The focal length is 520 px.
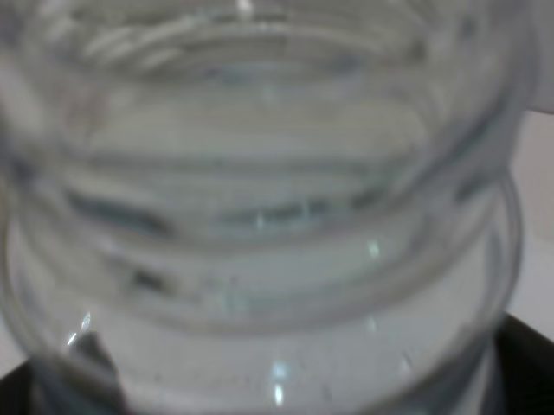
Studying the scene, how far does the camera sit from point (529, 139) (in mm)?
303

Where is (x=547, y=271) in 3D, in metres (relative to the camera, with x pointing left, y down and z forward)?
(-0.118, 0.026, 0.229)

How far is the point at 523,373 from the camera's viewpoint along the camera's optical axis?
0.327 feet

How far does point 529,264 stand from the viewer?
23.2 centimetres

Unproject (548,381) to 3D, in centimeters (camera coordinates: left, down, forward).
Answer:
(-4.7, 3.0, 9.1)

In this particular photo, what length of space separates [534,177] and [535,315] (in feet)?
0.307

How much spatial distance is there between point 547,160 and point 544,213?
1.85 inches

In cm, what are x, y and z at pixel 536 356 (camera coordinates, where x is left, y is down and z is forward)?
(-4.7, 2.6, 9.5)

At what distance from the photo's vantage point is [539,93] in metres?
0.320

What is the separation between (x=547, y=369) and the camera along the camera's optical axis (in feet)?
0.301

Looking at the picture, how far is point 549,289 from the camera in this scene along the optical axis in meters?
0.221

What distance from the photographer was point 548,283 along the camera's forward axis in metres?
0.224

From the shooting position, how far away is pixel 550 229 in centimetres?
24.8

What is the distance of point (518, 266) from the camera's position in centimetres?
23.1
